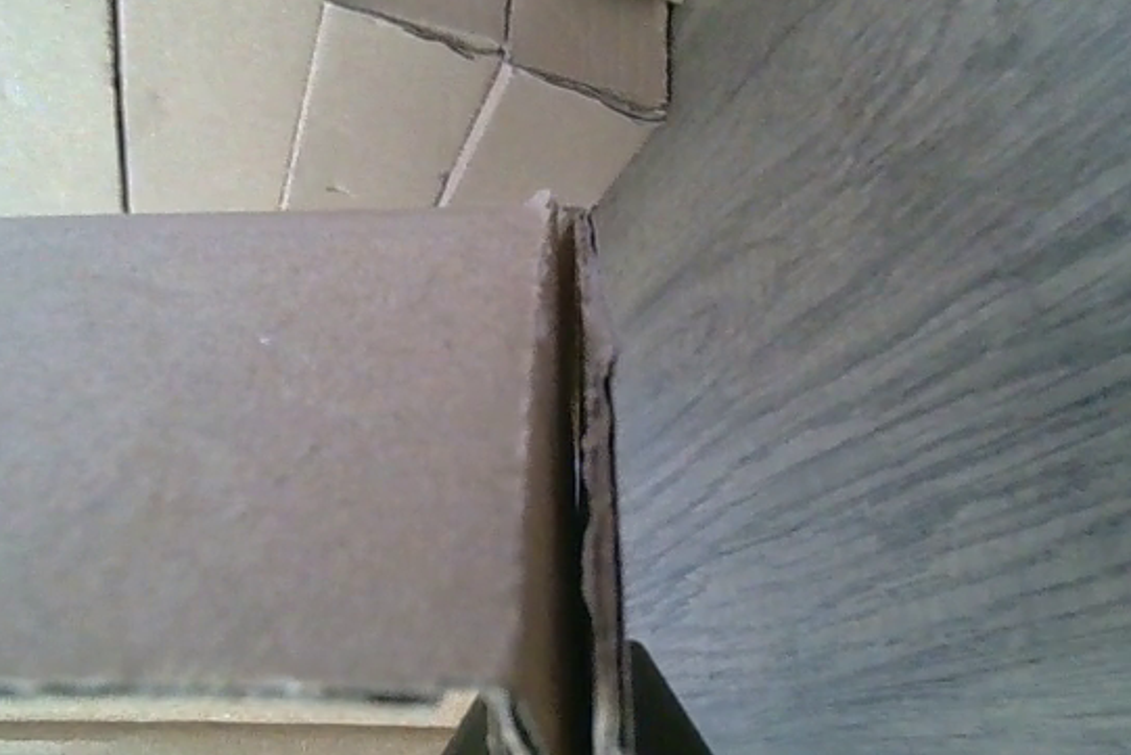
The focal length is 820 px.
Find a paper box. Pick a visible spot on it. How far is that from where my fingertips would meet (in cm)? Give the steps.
Where the fingertips would meet: pixel (576, 689), depth ≈ 9.5 cm
Paper box: pixel (471, 55), depth ≈ 28.0 cm
Ahead = object depth - fingertip depth = 28.0 - 9.5 = 18.5 cm
Right of the fingertips ≈ -3.3 cm
Down from the fingertips ≈ -15.1 cm
Straight-line distance = √(ahead² + right² + down²) = √(18.5² + (-3.3)² + (-15.1)²) = 24.1 cm
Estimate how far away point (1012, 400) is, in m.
0.149
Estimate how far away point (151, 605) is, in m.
0.083
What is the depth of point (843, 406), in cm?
19.1
